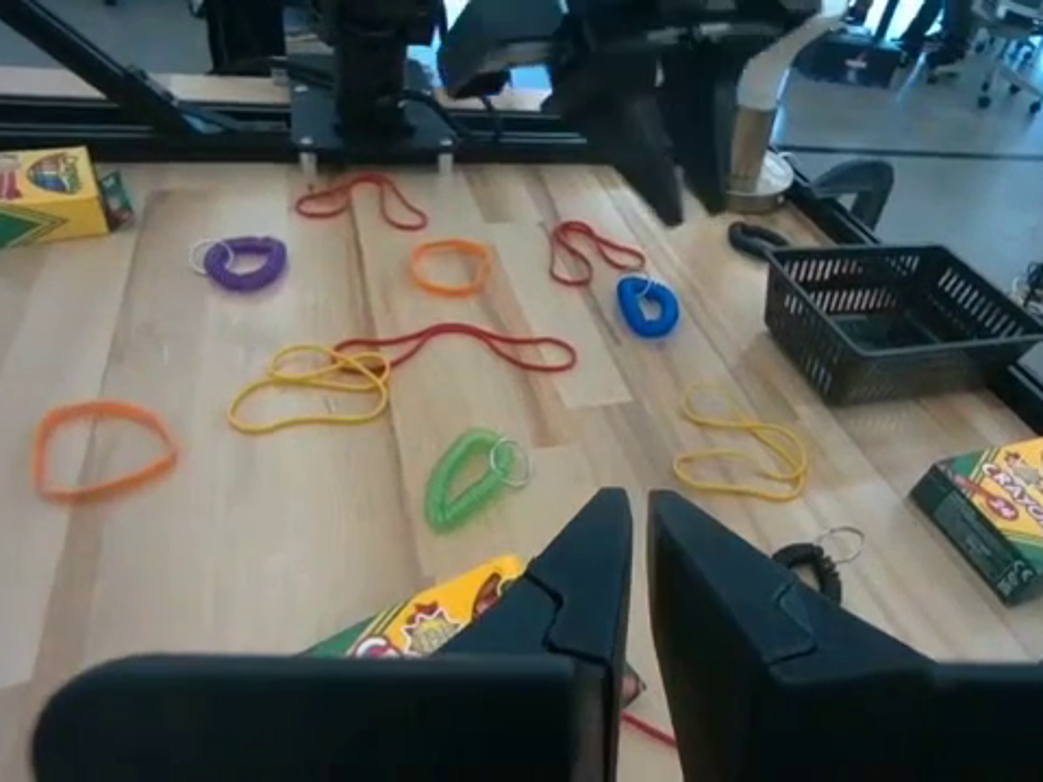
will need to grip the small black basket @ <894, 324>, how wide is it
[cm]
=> roughly 16.6 cm
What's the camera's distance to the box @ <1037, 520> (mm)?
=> It's about 342 mm away.
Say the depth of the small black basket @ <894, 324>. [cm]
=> It's 51.2 cm away.
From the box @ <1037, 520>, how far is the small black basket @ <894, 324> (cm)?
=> Roughly 20.5 cm.
